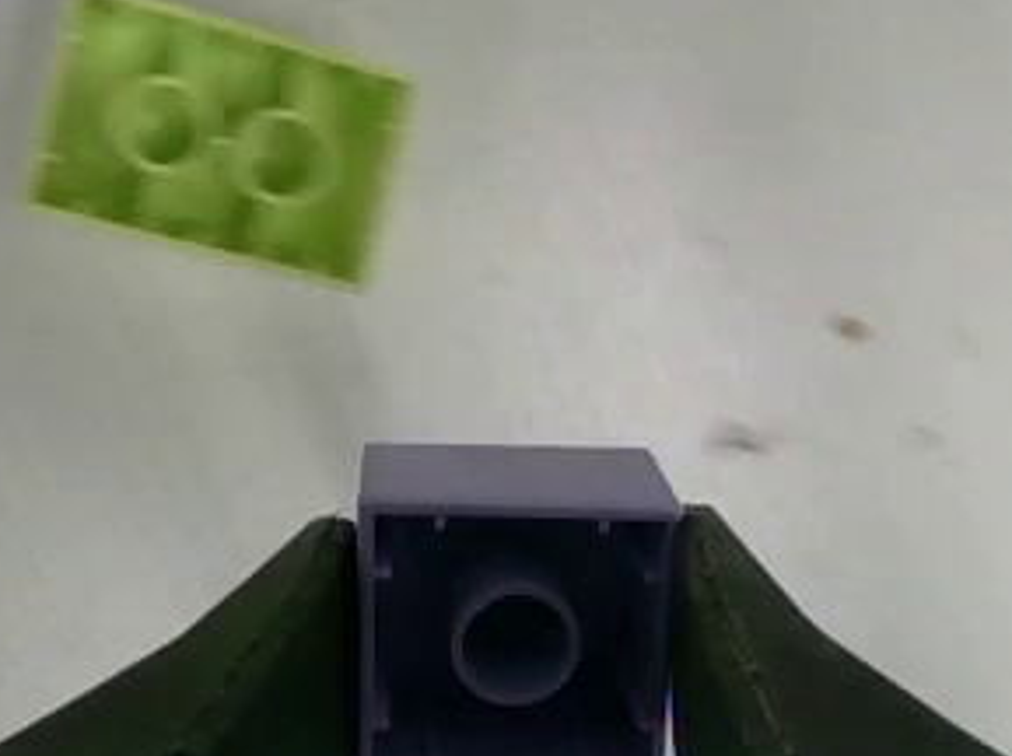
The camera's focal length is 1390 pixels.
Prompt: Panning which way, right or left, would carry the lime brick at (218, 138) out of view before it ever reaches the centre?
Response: Right.

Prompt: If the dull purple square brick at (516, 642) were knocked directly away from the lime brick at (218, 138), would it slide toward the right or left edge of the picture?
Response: Right.

